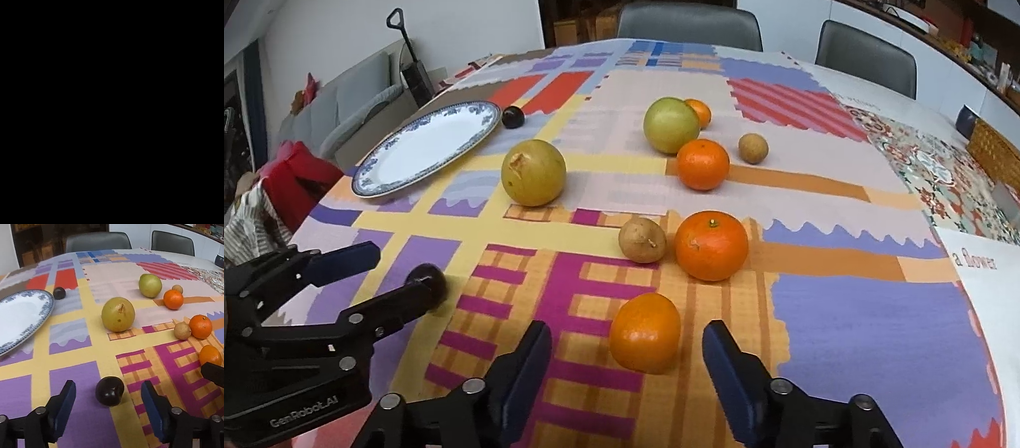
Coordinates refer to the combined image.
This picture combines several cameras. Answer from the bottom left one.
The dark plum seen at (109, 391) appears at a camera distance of 13 cm.
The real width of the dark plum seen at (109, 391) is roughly 3 cm.
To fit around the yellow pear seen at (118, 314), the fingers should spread 5 cm.
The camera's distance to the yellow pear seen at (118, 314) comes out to 18 cm.
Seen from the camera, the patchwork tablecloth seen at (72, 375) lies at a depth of 16 cm.
